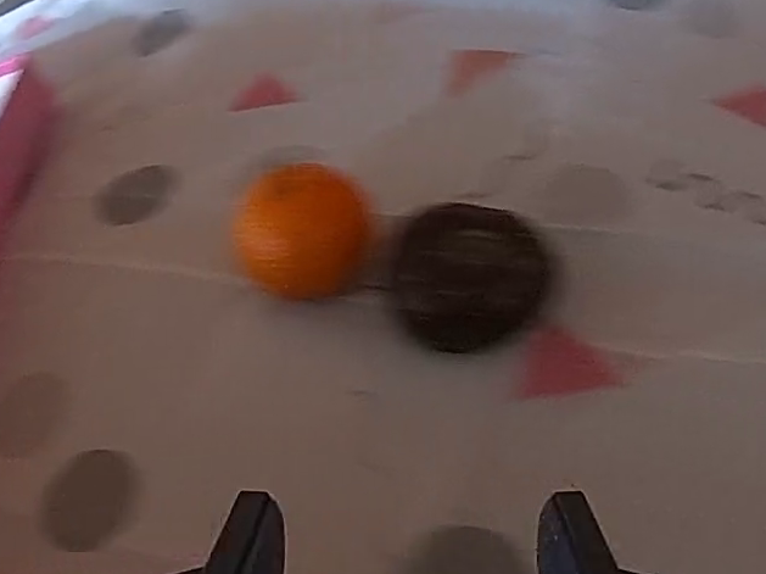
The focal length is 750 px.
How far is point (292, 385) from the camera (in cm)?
19.6
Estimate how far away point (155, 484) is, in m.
0.184
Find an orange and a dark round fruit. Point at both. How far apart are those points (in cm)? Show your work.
Orange: pixel (306, 216), depth ~ 19.4 cm
Dark round fruit: pixel (469, 271), depth ~ 18.5 cm
Gap in the image plane ~ 4.4 cm
Depth gap = 19.4 - 18.5 = 0.9 cm
Straight-line distance = sqrt(gap in the image plane**2 + depth gap**2) = sqrt(4.4**2 + 0.9**2) = 4.5 cm
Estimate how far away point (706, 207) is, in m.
0.208
